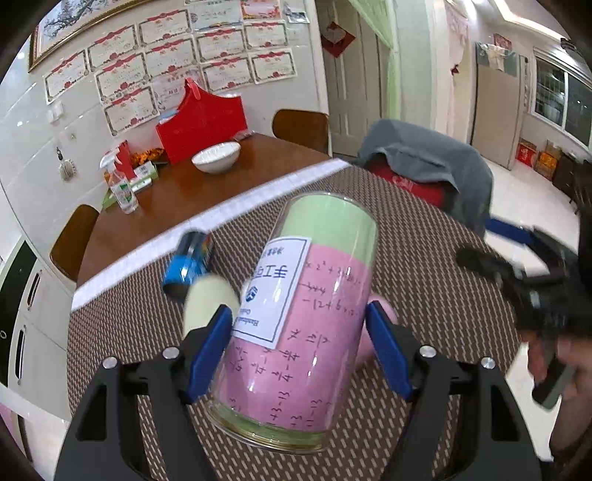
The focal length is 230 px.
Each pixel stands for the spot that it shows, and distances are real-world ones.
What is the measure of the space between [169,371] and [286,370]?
0.04 m

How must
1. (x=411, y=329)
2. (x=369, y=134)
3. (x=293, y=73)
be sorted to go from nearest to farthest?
(x=411, y=329) < (x=369, y=134) < (x=293, y=73)

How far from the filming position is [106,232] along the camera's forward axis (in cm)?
54.6

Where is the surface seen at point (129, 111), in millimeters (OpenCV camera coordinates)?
(-835, -677, 737)

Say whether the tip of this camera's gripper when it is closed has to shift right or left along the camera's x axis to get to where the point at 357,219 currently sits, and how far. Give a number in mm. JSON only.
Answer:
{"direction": "right", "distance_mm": 33}

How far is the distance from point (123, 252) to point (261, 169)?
1.490 ft

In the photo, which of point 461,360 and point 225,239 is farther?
point 225,239

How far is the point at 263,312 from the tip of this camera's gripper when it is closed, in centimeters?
3.7

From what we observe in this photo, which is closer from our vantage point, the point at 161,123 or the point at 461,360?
the point at 461,360

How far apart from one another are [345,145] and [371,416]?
8.506ft

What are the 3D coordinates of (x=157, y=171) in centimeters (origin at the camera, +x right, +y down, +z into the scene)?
(-64.2, -35.0, 85.7)

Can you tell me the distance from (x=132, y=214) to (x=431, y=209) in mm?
831

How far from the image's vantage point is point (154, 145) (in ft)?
3.03

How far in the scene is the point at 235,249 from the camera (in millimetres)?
398

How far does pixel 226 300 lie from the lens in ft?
0.82

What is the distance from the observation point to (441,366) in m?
0.06

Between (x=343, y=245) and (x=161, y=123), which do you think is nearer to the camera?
(x=343, y=245)

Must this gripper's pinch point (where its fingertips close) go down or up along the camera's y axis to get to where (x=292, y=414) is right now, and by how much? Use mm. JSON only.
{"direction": "down", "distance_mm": 31}

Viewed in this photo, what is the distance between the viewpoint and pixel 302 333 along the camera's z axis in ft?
0.29

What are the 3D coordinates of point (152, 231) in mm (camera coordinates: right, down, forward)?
(-367, -41, 490)

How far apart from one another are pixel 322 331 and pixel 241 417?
0.168ft

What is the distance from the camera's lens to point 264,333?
0.298 ft

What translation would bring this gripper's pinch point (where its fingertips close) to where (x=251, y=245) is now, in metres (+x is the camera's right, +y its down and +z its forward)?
(-0.084, -0.040, 0.272)

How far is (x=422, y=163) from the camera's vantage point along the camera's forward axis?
0.61 meters

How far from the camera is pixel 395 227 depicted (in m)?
0.39

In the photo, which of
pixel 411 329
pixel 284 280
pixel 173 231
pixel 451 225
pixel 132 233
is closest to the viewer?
pixel 284 280

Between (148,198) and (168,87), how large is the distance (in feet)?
2.15
